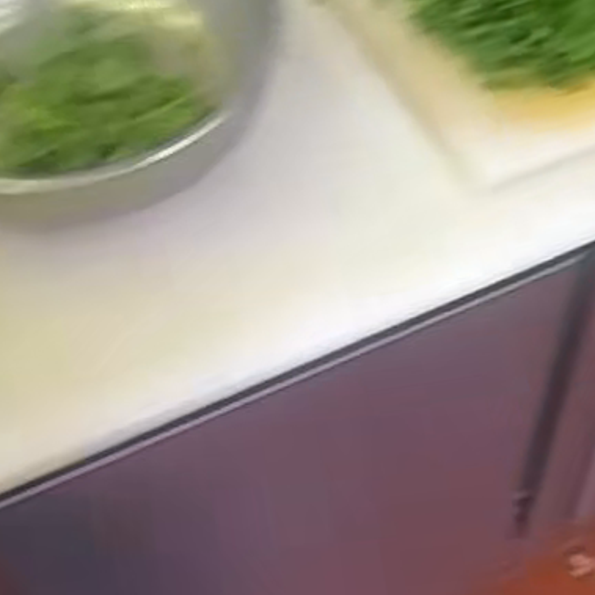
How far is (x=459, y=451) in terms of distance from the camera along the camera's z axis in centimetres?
108.8

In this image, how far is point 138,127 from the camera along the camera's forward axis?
2.593ft

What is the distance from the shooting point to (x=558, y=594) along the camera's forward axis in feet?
4.64

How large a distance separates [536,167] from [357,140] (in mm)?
126

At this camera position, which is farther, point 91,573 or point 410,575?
point 410,575

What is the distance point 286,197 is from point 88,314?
15.7cm

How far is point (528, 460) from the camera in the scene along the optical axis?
1156 mm

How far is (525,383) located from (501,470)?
0.14 metres

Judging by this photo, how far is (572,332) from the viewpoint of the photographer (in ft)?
3.32

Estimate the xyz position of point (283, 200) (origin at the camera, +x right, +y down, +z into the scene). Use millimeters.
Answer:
(-10, -66, 773)

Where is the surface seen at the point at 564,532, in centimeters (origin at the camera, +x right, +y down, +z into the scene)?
(33.2, 29.2, 143.8)

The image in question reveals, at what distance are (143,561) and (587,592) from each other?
662 mm

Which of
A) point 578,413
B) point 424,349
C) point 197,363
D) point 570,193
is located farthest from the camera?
point 578,413

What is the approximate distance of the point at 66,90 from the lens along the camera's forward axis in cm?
81.9

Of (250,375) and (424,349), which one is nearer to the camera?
(250,375)

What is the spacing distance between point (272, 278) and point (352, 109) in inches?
6.04

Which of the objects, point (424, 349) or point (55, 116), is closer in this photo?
point (55, 116)

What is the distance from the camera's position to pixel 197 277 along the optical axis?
74.3 cm

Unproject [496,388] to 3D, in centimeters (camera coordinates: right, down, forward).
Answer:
(17.9, 8.1, 103.1)

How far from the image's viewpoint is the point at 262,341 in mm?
720

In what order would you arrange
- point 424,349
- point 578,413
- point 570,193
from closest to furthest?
point 570,193 → point 424,349 → point 578,413

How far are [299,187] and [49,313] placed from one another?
18.8 centimetres

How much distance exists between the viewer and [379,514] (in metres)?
1.10
